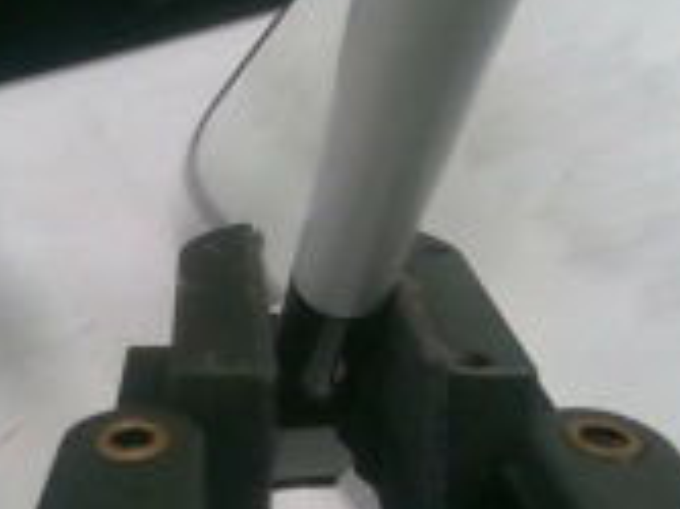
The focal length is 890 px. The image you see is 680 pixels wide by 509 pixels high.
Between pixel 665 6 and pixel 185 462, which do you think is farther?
pixel 665 6

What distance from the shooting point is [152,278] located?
1.123 ft

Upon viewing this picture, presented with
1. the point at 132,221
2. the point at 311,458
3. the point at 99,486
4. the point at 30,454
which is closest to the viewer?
the point at 99,486

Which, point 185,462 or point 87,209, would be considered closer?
point 185,462

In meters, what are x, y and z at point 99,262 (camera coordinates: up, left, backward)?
(-0.003, 0.099, -0.353)

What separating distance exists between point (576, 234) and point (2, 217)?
0.877 feet

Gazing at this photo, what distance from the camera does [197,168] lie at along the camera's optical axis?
13.43 inches

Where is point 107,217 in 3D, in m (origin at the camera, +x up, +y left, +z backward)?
(0.016, 0.102, -0.378)

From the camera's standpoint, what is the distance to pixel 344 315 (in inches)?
3.64

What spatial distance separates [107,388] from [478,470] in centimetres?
23.5

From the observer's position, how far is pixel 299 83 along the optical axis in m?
0.319

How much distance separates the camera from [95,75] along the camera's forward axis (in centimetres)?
49.7

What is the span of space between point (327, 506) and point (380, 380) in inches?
6.58

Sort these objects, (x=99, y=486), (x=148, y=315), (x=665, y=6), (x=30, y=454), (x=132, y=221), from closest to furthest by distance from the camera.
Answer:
(x=99, y=486) → (x=665, y=6) → (x=30, y=454) → (x=148, y=315) → (x=132, y=221)

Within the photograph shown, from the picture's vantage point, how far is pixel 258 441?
0.077m

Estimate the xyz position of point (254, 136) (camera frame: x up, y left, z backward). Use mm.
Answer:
(43, 32, -322)

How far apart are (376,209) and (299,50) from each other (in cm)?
25.9

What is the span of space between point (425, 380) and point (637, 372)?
0.126m

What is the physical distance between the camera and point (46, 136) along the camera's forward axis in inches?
17.54

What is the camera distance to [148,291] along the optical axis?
1.102 ft

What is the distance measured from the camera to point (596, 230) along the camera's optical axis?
213 millimetres

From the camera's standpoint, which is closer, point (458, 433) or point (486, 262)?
point (458, 433)
